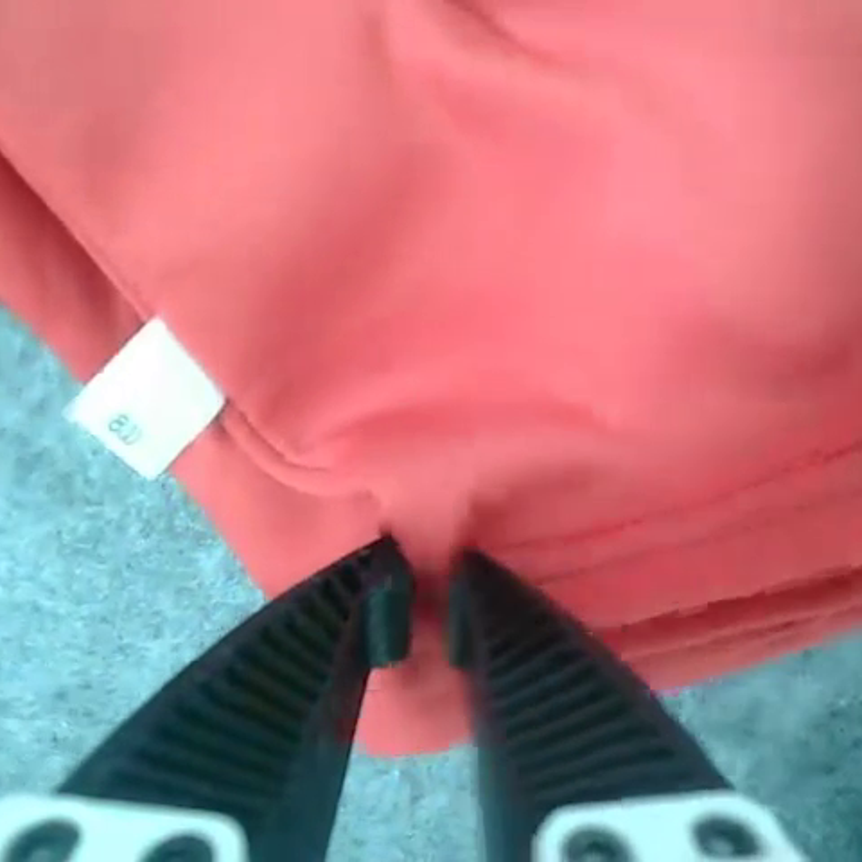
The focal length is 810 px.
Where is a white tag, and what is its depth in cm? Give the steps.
Location: (151, 399)
Opposite edges: (108, 362), (190, 441)
Size in the image = sqrt((190 - 108)^2 + (441 - 362)^2) = 114 px
True size ≈ 1.8 cm
Distance from the camera = focal length * true size / size in the image = 810 * 1.8 / 114 = 12.8 cm
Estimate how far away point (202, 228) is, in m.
0.124
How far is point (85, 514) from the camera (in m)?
0.154
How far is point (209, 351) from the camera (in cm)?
13.0
